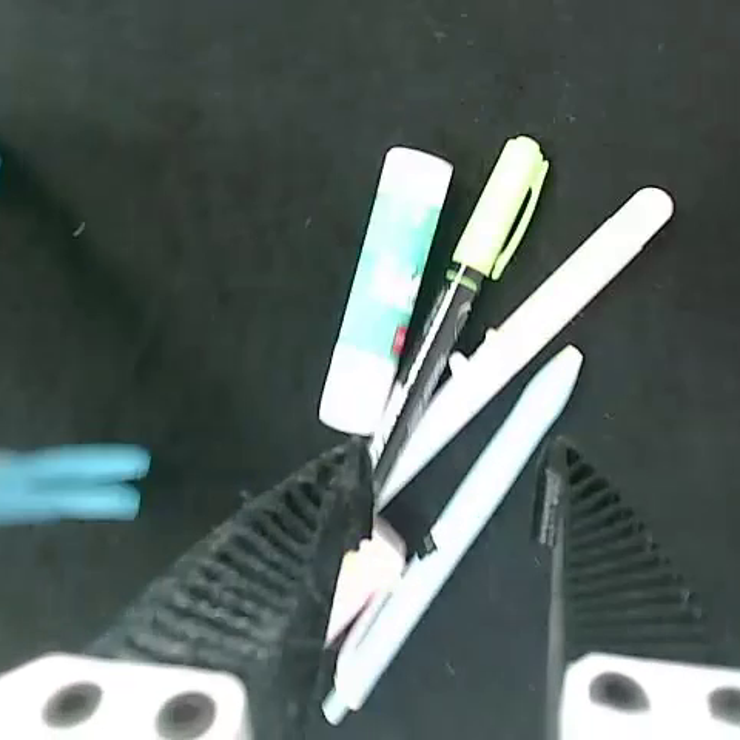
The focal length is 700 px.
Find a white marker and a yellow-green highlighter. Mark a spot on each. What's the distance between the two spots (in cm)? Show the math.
White marker: pixel (563, 302), depth: about 20.8 cm
Yellow-green highlighter: pixel (500, 210), depth: about 20.4 cm
Difference in the image plane: about 3.3 cm
Depth difference = 20.8 - 20.4 = 0.4 cm
Straight-line distance = sqrt(difference in the image plane^2 + depth difference^2) = sqrt(3.3^2 + 0.4^2) = 3.3 cm
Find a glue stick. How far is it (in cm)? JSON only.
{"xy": [386, 287], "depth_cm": 20.6}
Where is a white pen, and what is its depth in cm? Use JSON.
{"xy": [477, 494], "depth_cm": 21.8}
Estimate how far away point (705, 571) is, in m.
0.222
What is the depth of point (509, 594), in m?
0.230
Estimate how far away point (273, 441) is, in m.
0.231
